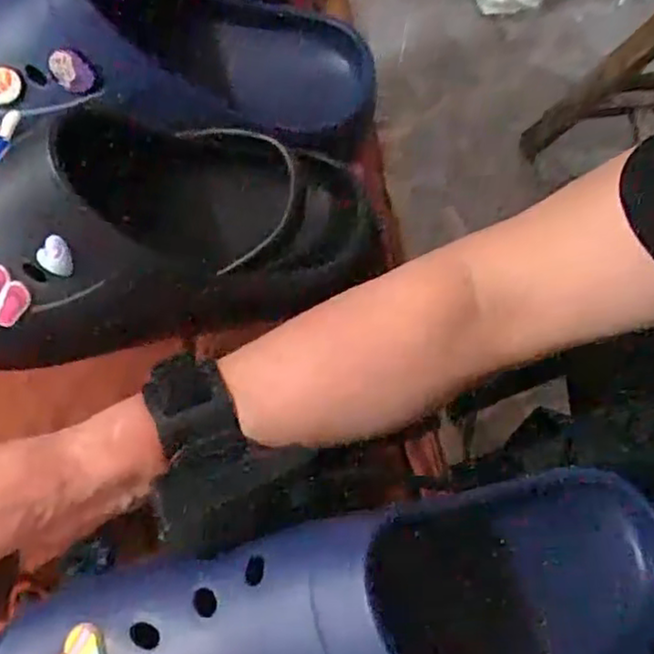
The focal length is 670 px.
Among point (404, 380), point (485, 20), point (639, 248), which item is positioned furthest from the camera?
point (485, 20)

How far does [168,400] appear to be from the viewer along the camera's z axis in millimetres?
311

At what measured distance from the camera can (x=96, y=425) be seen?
12.07 inches

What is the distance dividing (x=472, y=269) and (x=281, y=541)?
0.155 metres

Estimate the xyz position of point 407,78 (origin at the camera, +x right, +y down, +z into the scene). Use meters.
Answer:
(0.146, -0.448, 1.205)

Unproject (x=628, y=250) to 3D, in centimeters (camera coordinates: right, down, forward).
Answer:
(13.2, -3.3, 29.7)

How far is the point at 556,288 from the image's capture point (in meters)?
0.311

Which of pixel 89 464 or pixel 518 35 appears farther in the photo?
pixel 518 35

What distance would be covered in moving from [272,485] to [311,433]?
31mm

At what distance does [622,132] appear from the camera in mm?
1004

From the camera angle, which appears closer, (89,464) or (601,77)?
(89,464)

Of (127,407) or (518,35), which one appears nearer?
(127,407)

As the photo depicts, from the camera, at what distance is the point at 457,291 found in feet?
1.070

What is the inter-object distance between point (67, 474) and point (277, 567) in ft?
0.323

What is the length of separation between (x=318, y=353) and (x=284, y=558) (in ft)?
0.306

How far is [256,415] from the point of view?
12.63 inches

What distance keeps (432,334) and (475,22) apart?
102.4 cm

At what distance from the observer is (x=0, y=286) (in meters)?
0.332

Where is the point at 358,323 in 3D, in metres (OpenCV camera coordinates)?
(0.015, -0.002, 0.327)

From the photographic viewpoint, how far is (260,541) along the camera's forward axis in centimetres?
29.7

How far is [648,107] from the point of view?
0.973 metres

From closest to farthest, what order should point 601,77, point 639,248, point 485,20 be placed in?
1. point 639,248
2. point 601,77
3. point 485,20

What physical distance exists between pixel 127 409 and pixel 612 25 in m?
1.140
